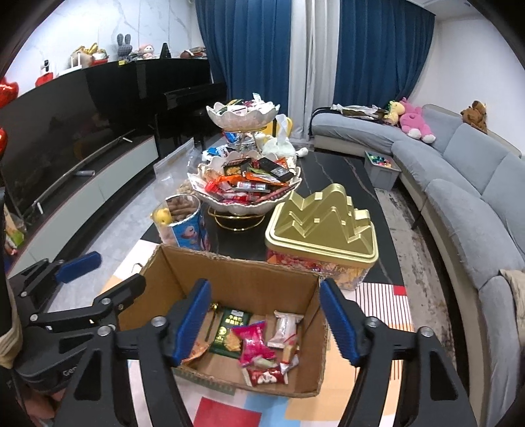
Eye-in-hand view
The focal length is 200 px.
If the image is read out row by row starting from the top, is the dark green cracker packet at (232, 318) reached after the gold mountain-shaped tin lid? yes
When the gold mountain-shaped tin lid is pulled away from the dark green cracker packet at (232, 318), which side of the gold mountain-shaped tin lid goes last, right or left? left
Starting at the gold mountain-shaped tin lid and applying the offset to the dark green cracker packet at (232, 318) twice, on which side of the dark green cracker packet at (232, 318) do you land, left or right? left
